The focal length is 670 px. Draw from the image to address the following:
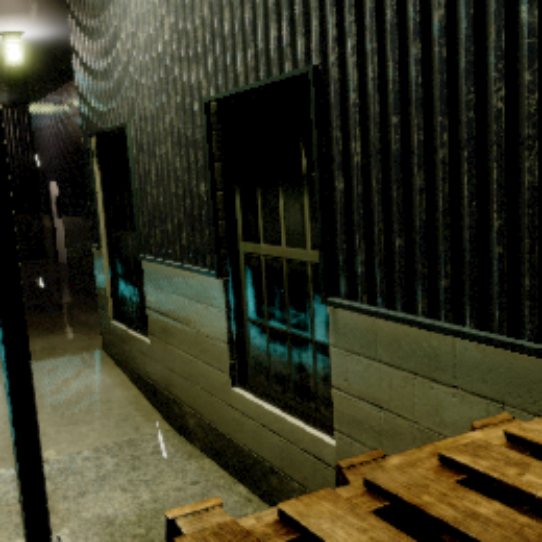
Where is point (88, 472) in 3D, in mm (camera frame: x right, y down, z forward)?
(-1818, 1981, 6334)

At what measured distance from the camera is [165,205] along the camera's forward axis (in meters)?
6.70

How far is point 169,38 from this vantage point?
609cm

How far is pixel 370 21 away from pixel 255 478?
3794 millimetres

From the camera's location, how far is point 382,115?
3.89 metres

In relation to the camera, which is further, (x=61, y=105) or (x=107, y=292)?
(x=61, y=105)

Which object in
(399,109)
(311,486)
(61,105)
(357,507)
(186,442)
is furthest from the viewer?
(61,105)

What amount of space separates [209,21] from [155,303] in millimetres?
3162

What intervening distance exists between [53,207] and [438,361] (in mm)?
17774

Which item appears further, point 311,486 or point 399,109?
point 311,486

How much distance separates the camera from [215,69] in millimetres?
5436

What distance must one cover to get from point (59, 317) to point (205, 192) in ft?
22.5

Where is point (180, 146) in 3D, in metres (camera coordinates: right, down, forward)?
(-0.89, -1.16, 6.21)

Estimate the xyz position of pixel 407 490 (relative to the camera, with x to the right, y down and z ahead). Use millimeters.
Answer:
(350, 597, 1892)

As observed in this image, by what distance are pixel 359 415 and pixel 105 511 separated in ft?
8.38

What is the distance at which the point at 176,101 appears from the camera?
242 inches

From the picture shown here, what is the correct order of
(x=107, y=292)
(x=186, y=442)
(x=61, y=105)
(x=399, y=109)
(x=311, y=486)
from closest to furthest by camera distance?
(x=399, y=109)
(x=311, y=486)
(x=186, y=442)
(x=107, y=292)
(x=61, y=105)

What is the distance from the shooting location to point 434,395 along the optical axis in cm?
385

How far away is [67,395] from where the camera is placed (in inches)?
316

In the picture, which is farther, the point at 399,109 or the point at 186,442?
the point at 186,442

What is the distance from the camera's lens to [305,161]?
15.8 feet

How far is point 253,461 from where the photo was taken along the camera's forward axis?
19.1ft

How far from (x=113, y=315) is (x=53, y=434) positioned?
2.20m
